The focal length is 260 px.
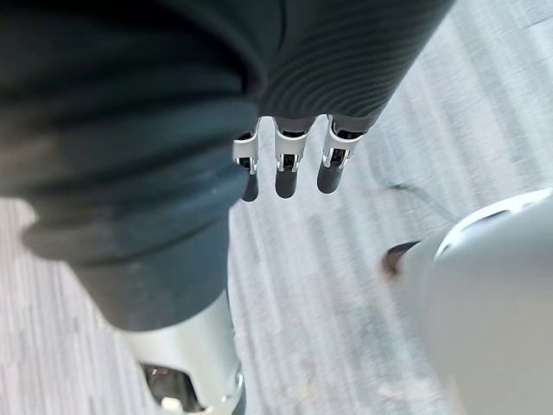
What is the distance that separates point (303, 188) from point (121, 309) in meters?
0.57

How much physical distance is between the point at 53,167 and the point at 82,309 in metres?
1.23

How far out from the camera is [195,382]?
7.9cm

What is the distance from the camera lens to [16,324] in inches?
50.42

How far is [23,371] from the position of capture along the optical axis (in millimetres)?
1254

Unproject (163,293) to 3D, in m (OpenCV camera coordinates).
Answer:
(-0.027, 0.019, 0.066)

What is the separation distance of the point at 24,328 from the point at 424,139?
178.1 cm

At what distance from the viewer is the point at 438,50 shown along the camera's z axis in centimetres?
49.9

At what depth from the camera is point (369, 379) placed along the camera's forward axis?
1.787ft

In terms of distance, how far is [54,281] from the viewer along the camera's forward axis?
1105 millimetres

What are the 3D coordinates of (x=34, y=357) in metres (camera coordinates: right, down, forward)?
(-1.086, 0.643, 1.197)

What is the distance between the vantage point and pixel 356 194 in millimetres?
562

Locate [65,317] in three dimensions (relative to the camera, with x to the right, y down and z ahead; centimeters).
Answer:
(-83.3, 40.5, 106.6)

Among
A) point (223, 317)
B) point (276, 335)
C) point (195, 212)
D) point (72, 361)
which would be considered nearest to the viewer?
point (195, 212)

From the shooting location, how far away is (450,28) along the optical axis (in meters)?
0.49

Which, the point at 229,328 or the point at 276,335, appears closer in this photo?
the point at 229,328

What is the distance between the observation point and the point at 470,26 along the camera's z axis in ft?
1.57

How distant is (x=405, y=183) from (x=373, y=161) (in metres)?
0.08

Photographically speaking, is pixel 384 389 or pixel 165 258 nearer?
pixel 165 258

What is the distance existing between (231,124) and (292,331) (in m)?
0.63

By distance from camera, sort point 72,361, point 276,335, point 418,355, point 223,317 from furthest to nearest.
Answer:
point 72,361 → point 276,335 → point 418,355 → point 223,317

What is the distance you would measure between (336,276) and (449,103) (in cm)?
40.1

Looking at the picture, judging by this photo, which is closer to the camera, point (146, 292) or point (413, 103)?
point (146, 292)
